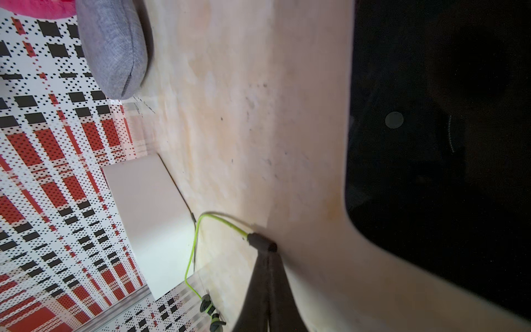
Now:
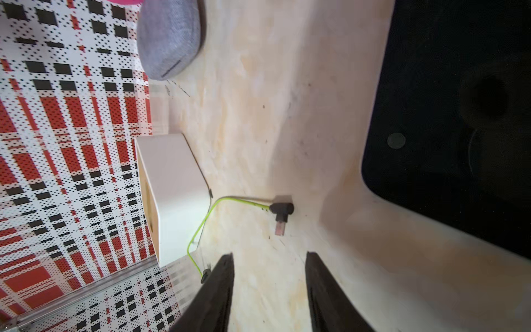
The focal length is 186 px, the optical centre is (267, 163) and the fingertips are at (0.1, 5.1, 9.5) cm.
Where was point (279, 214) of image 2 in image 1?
[260, 255]
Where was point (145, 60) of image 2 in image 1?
[97, 80]
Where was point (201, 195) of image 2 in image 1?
[183, 222]
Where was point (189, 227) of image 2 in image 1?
[177, 256]
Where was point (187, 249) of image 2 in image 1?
[186, 274]
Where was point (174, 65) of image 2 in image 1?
[127, 81]
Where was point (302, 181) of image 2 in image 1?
[278, 210]
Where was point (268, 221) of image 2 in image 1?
[251, 253]
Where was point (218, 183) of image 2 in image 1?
[198, 206]
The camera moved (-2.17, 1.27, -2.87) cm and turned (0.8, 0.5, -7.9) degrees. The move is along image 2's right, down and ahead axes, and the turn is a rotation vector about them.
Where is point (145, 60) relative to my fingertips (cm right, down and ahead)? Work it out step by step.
In image 1: (97, 80)
Lens distortion: small
Corrected for the turn = (97, 80) rotated by (-0.8, -0.5, 7.9) degrees = (108, 60)
Parallax in x = 108 − 145 = -37 px
Pixels from centre = 108 − 267 = -159 px
Depth = (focal length × move right − pixels from centre × move ahead) ÷ parallax = (186 × (-2.17) − (-159) × (-2.87)) ÷ (-37) = (-403.62 − 456.33) ÷ (-37) = -859.95 ÷ (-37) = 23.2 cm
Right of the camera ≈ -15.3 cm
Down from the camera ≈ -12.0 cm
Offset = (right, down, depth) − fingertips = (-15.3, -12.0, 23.2) − (0.1, 5.1, 9.5) = (-15.4, -17.1, 13.7) cm
Between the fingers? no
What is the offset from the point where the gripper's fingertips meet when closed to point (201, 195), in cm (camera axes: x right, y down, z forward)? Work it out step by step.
In image 1: (183, 222)
Lens distortion: small
Corrected for the turn = (183, 222) rotated by (-0.8, -0.5, 7.9) degrees = (173, 213)
Parallax in x = 173 − 201 = -28 px
Pixels from centre = 173 − 267 = -94 px
Depth = (focal length × move right − pixels from centre × move ahead) ÷ parallax = (186 × (-2.17) − (-94) × (-2.87)) ÷ (-28) = (-403.62 − 269.78) ÷ (-28) = -673.4 ÷ (-28) = 24.1 cm
Right of the camera ≈ -8.6 cm
Down from the camera ≈ 3.9 cm
Offset = (right, down, depth) − fingertips = (-8.6, 3.9, 24.1) − (0.1, 5.1, 9.5) = (-8.7, -1.2, 14.6) cm
Between the fingers? no
